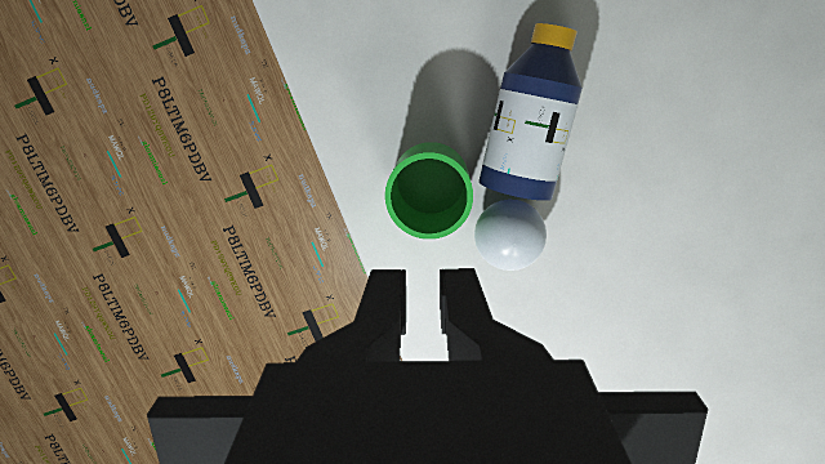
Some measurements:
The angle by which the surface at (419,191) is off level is 0°.
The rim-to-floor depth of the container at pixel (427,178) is 0.062 m.
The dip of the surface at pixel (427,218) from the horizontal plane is 89°.
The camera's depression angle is 74°.
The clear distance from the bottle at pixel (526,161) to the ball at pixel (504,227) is 0.008 m.
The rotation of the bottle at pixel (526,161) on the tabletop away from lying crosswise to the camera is 79°.
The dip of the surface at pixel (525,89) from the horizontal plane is 31°.
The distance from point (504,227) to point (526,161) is 0.052 m.
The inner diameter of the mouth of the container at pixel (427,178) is 0.055 m.
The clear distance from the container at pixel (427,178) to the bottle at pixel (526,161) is 0.006 m.
